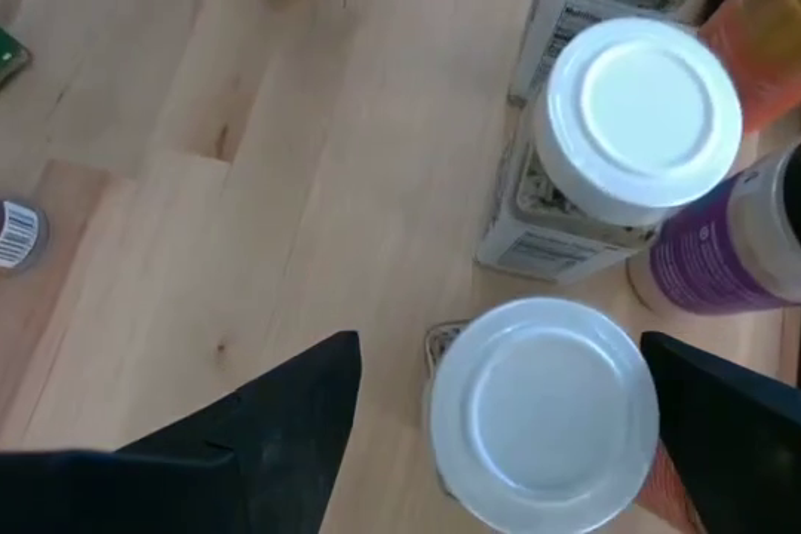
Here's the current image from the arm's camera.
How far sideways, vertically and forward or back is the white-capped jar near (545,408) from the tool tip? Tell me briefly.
It's 0.6 cm right, 0.0 cm down and 2.1 cm back.
